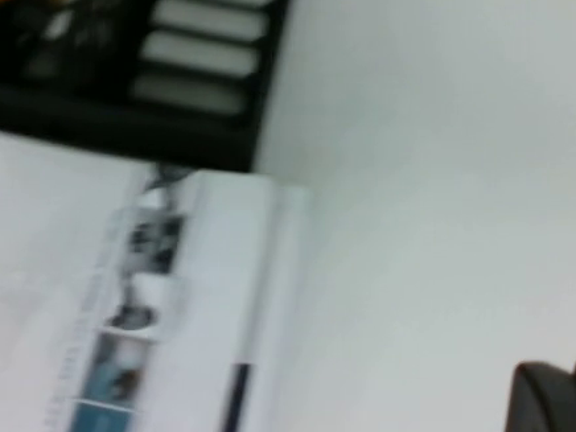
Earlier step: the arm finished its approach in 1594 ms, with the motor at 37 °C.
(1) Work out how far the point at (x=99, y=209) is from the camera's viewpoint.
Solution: 31.5 cm
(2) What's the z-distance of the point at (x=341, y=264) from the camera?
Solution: 40.4 cm
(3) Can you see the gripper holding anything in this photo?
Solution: No, nothing can be seen in its grip.
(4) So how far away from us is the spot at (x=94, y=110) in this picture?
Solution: 32.0 cm
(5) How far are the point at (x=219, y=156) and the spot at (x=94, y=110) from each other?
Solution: 5.4 cm
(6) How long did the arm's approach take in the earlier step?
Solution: 1594 ms
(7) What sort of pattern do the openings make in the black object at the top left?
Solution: A row of parallel slots
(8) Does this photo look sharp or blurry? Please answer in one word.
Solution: Blurry
